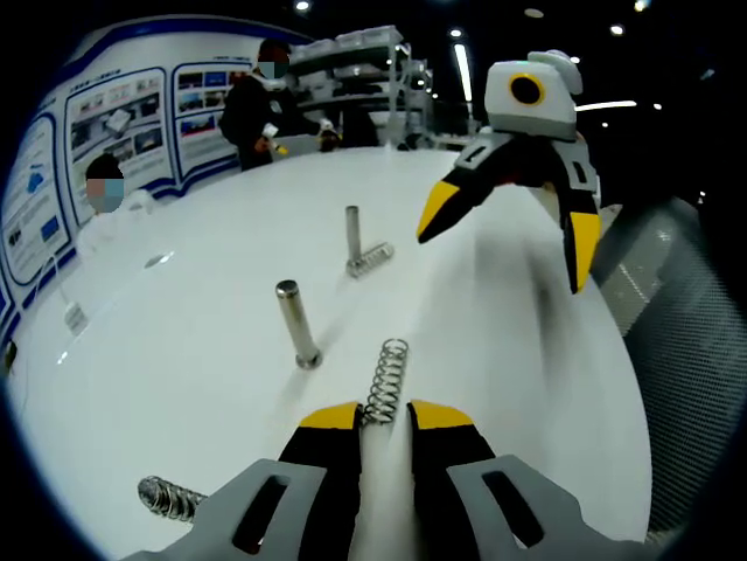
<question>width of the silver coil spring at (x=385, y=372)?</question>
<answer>approximately 1.7 centimetres</answer>
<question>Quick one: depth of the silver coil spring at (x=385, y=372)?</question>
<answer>approximately 14.0 centimetres</answer>
